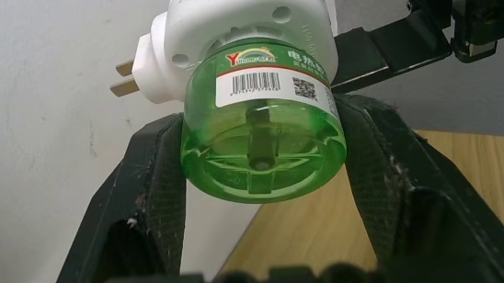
For a two-finger grasp, how wide is the bottle seen at (264, 141)?
[A] 0.9 centimeters
[B] 1.9 centimeters
[C] 7.5 centimeters
[D] 3.7 centimeters
[D]
